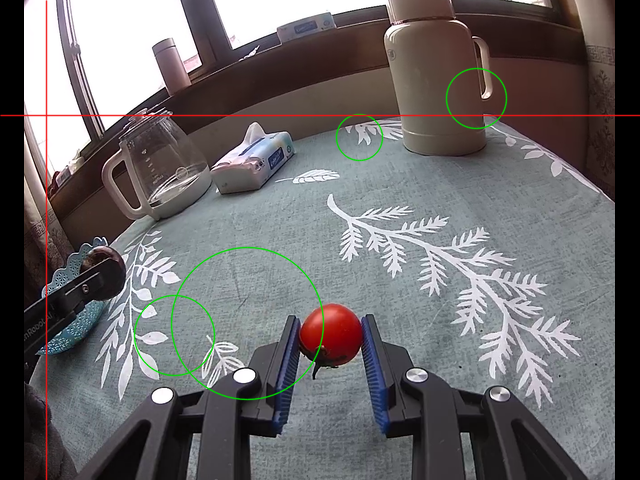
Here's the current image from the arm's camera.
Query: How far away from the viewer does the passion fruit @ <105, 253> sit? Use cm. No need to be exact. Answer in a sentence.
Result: The passion fruit @ <105, 253> appears at a camera distance of 16 cm.
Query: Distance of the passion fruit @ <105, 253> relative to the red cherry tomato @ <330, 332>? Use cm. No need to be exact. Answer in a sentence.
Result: The estimated distance from the passion fruit @ <105, 253> to the red cherry tomato @ <330, 332> is 18 cm.
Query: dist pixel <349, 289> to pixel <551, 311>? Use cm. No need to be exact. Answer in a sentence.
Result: Going straight from pixel <349, 289> to pixel <551, 311> covers 14 cm.
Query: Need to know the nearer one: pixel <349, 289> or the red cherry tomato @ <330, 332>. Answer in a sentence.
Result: Weighing pixel <349, 289> against the red cherry tomato @ <330, 332> for camera distance, the nearer is the red cherry tomato @ <330, 332>.
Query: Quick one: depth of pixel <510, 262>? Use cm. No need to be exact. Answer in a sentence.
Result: The camera is separated from pixel <510, 262> by 16 cm.
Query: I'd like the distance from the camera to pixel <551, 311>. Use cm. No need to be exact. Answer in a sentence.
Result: The estimated depth of pixel <551, 311> from the camera is 12 cm.
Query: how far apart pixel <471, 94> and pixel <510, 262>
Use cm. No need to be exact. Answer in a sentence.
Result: The actual distance between pixel <471, 94> and pixel <510, 262> is close to 24 cm.
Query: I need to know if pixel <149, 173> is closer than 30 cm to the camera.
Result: Nope.
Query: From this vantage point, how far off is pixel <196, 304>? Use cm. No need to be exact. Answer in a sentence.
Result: Along the camera's viewing axis, pixel <196, 304> is 23 cm out.
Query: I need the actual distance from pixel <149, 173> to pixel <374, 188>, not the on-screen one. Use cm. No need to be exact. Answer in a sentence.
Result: The direct distance between pixel <149, 173> and pixel <374, 188> works out to 41 cm.
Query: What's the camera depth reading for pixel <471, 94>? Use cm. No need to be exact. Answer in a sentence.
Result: From the lens, pixel <471, 94> is about 27 cm away.
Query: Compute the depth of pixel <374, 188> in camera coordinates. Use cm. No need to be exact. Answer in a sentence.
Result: The estimated depth of pixel <374, 188> from the camera is 29 cm.
